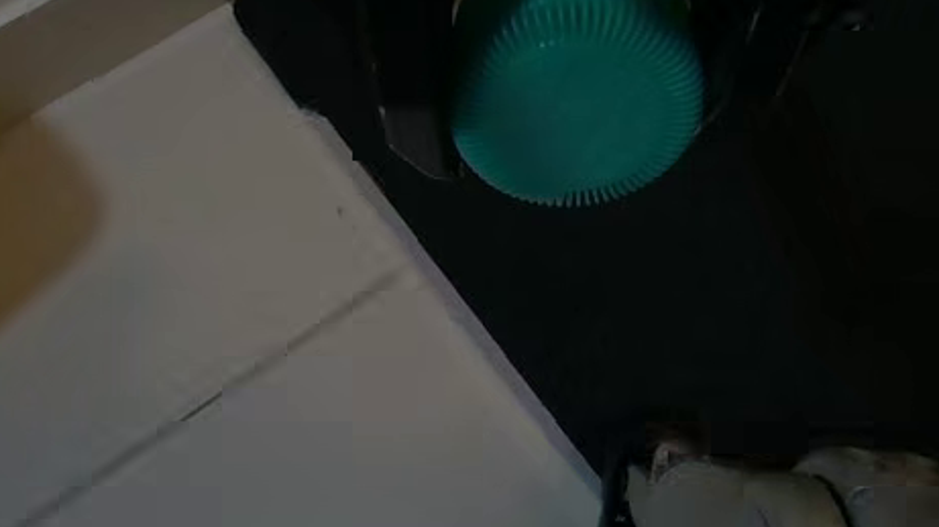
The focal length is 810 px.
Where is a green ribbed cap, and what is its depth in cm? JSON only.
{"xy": [579, 84], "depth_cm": 8.3}
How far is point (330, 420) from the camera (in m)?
0.574
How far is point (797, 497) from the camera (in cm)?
26.9
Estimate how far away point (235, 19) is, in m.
0.720
